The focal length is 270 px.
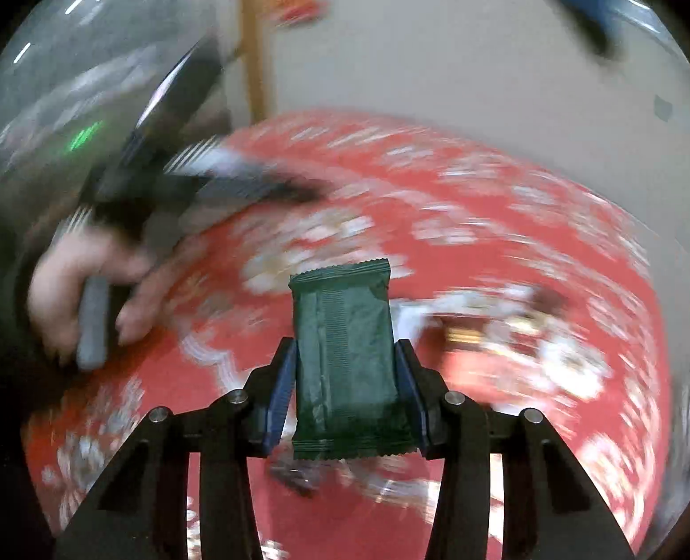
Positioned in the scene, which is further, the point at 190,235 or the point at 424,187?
the point at 424,187

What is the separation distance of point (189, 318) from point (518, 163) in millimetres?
559

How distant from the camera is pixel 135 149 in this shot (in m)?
0.100

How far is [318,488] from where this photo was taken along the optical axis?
11.6 centimetres

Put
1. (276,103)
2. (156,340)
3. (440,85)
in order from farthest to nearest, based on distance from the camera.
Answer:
(276,103) → (440,85) → (156,340)

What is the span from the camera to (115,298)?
0.131 meters

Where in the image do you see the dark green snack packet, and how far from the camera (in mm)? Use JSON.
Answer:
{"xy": [343, 360], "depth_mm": 113}

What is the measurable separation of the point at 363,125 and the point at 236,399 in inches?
22.95

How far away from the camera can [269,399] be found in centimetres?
7.7

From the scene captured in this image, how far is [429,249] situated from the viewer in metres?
0.242

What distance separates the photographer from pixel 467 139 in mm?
476

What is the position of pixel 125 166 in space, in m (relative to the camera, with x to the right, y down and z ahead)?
(-0.113, -0.059, 0.098)

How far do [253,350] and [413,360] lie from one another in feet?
0.388

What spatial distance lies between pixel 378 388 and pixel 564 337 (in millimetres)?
179

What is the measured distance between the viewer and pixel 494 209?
0.953ft

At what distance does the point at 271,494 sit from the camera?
11.2cm

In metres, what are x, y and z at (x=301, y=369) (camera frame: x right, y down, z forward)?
(-0.019, 0.039, 0.113)

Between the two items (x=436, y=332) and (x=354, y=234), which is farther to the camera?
(x=354, y=234)
